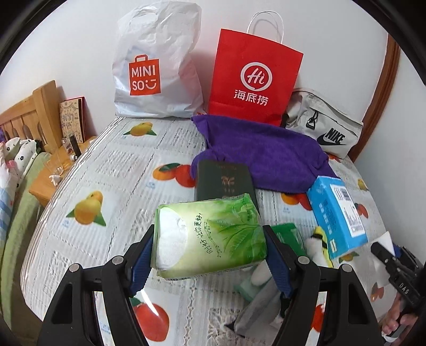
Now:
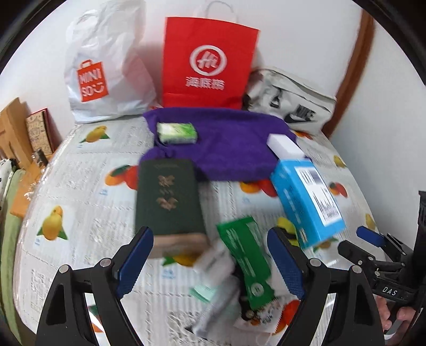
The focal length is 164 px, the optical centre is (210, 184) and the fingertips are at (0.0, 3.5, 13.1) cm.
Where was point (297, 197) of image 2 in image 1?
[330, 210]
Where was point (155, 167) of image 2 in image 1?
[217, 167]
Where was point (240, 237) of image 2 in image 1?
[285, 241]
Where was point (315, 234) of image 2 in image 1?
[345, 244]
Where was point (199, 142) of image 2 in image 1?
[245, 152]
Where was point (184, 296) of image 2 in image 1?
[228, 293]
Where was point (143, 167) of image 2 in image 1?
[202, 166]
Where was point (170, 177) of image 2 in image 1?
[233, 179]
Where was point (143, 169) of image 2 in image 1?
[202, 167]
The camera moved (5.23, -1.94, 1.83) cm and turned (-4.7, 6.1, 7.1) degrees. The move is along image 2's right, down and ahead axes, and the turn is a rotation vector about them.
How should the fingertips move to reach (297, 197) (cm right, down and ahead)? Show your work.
Match in image 1: (330, 210)
Lens distortion: too large to triangulate
Depth ≈ 23.8 cm
Right of the camera ≈ 14.0 cm
Down from the camera ≈ 2.0 cm
Offset = (right, down, depth) − fingertips = (14.0, 2.0, 23.8) − (0.0, 3.5, 13.1) = (14.0, -1.5, 10.7) cm
If I closed now, would that point be between the fingertips? no
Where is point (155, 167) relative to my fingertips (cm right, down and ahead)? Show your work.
Match in image 1: (217, 167)
Lens distortion: small
With the camera's turn undone = (217, 167) rotated by (4.7, -6.1, -7.1) degrees = (197, 154)
Parallax in x = 197 − 155 = 42 px
Pixels from centre = 197 − 210 = -13 px
Depth = (focal length × move right − pixels from centre × move ahead) ÷ parallax = (164 × 5.23 − (-13) × 1.83) ÷ 42 = (857.72 − (-23.79)) ÷ 42 = 881.51 ÷ 42 = 21.0 cm
Right of the camera ≈ -7.4 cm
Down from the camera ≈ -2.4 cm
Offset = (right, down, depth) − fingertips = (-7.4, -2.4, 21.0) − (0.0, 3.5, 13.1) = (-7.4, -5.9, 7.9) cm
If I closed now, would that point be between the fingertips? no
